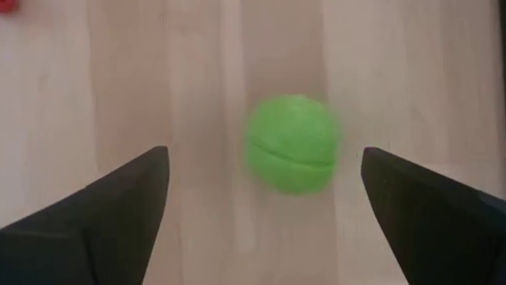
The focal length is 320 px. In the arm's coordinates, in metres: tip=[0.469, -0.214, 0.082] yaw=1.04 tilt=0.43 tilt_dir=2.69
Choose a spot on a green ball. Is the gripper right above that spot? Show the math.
Green ball: at (293, 137)
Going straight down, the gripper lands at: (253, 153)
Offset right in the picture ~ 0.018 m
Offset up in the picture ~ 0.008 m
Picture right, in the arm's axes = (cos(yaw), sin(yaw)) = (cos(1.04), sin(1.04)) = (0.506, 0.862)
Picture up, in the arm's axes = (-sin(yaw), cos(yaw)) = (-0.862, 0.506)
Move = offset right * picture right + offset up * picture up = 0.018 * (0.506, 0.862) + 0.008 * (-0.862, 0.506) = (0.002, 0.020) m
Target = tip + move = (0.469, -0.214) + (0.002, 0.020) = (0.471, -0.194) m
Length of the move = sqrt(0.002**2 + 0.020**2) = 0.02010 m
Lined up (within 0.02 m)? 0.02010 >= 0.02, so no
